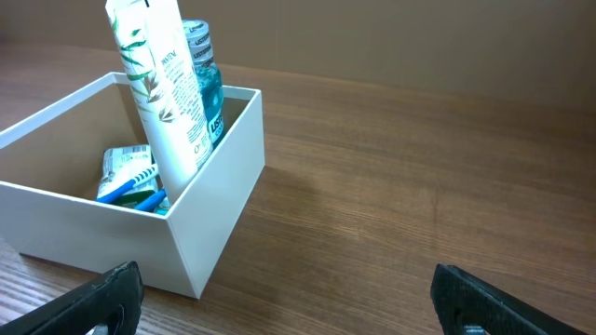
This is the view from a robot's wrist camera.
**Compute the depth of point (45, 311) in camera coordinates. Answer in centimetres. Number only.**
6.2

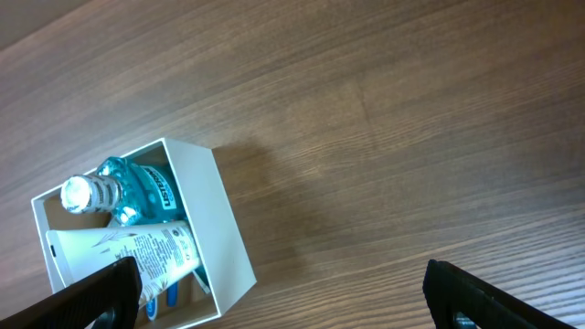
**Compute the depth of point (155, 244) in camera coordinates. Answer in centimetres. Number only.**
25.3

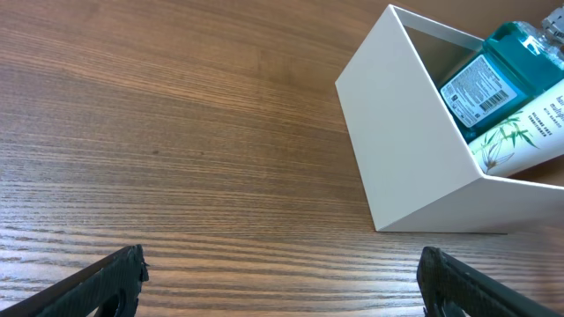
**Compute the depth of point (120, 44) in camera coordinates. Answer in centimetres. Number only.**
25.4

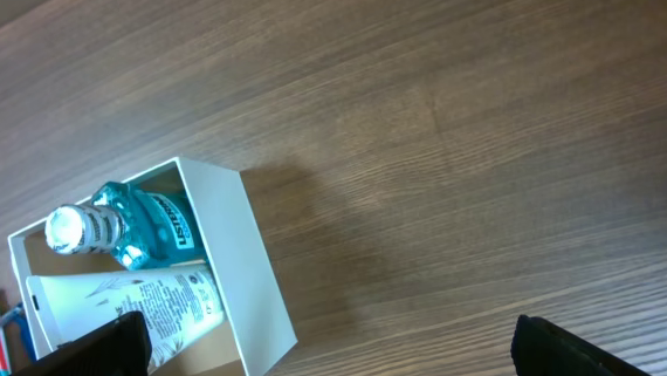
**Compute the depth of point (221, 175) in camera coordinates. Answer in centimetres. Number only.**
36.2

